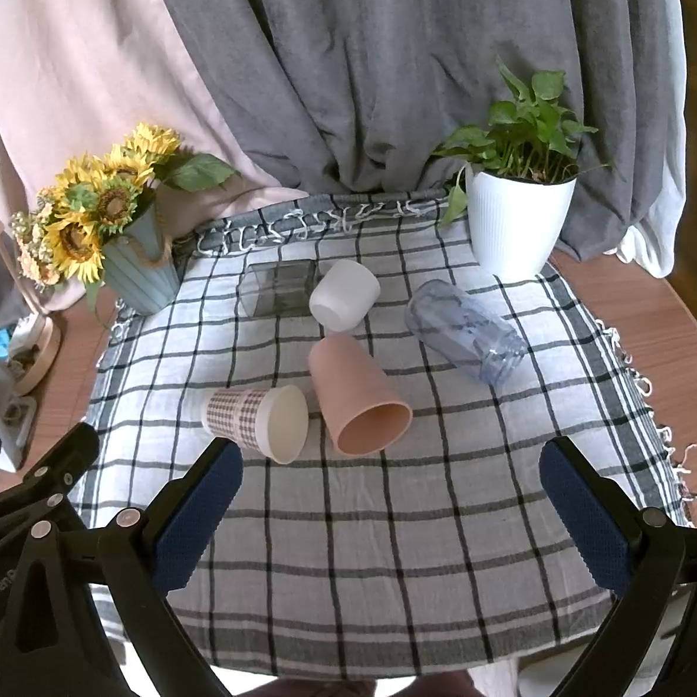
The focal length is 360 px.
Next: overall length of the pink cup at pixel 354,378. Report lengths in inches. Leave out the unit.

4.7

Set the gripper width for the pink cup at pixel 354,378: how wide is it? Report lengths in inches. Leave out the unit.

2.6

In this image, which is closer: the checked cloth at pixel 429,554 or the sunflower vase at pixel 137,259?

checked cloth

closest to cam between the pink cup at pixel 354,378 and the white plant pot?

pink cup

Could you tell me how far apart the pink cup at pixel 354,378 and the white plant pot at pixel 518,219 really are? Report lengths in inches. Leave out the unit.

10.3

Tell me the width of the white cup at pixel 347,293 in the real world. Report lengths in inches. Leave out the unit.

3.3

